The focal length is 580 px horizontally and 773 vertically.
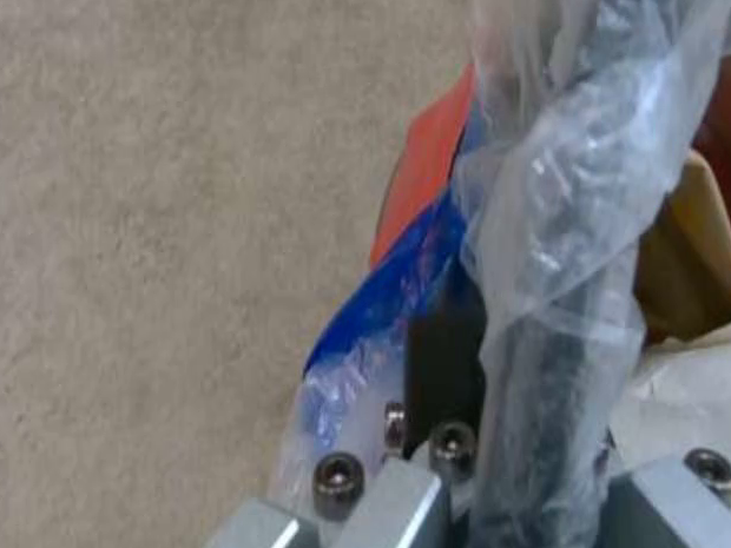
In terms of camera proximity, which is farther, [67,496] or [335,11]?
[335,11]

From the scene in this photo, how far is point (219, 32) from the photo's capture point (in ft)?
1.80

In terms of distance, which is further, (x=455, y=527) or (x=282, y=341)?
(x=282, y=341)

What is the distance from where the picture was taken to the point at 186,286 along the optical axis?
491mm

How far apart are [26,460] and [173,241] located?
0.17 metres

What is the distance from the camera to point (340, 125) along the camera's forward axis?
20.82 inches

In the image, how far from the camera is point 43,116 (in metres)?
0.53

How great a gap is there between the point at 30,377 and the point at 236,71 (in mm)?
255

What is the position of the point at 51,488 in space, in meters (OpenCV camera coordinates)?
(-0.237, 0.123, 0.457)

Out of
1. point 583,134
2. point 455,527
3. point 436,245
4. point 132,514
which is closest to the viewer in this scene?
point 583,134

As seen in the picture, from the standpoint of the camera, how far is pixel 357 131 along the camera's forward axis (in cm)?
52.8

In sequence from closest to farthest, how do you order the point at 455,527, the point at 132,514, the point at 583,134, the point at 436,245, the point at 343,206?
1. the point at 583,134
2. the point at 455,527
3. the point at 436,245
4. the point at 132,514
5. the point at 343,206

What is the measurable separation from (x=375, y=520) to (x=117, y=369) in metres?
0.44

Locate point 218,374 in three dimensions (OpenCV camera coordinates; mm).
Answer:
(-116, 61, 474)

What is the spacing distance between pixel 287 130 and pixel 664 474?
472 mm

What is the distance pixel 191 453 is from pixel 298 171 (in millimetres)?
197

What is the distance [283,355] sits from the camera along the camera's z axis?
47.7cm

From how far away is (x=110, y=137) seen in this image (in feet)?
1.71

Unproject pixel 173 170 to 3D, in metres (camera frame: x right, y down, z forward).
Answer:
(-0.163, -0.066, 0.515)

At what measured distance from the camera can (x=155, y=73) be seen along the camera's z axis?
0.54 meters

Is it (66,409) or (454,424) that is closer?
(454,424)

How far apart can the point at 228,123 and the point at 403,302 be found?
1.359ft

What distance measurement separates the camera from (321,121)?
1.734 feet
